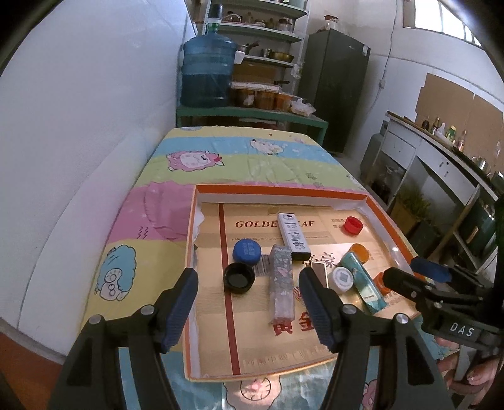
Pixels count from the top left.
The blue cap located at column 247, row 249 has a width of 0.03 meters.
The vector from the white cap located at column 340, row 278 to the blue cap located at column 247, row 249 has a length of 0.11 meters.
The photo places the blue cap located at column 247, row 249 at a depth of 0.20 meters.
